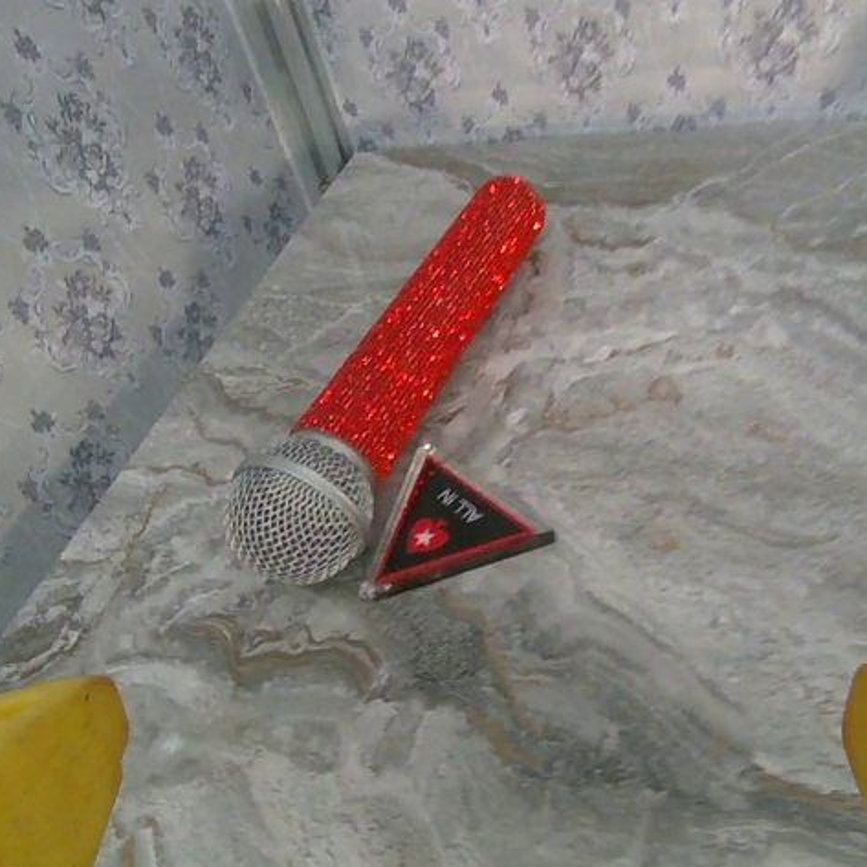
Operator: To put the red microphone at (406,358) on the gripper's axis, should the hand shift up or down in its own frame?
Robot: down
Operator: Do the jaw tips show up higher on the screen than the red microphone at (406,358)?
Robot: no
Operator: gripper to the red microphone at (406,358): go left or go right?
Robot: left
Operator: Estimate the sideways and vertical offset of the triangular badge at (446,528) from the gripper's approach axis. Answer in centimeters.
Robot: 1.1 cm to the left, then 6.9 cm down
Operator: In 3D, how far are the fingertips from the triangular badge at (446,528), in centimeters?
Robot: roughly 16.7 cm
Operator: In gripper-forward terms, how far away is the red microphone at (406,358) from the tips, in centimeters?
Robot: roughly 20.2 cm
